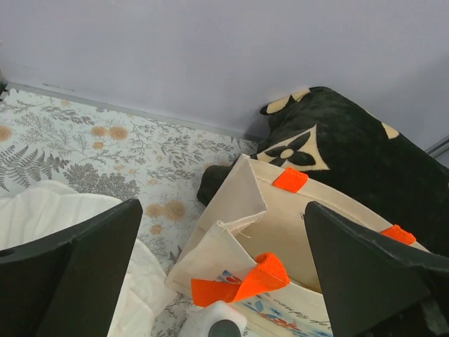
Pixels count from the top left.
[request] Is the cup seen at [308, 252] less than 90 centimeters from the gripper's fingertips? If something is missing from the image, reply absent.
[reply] absent
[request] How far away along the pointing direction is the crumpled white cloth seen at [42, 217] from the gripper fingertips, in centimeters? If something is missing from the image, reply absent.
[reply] 13.0
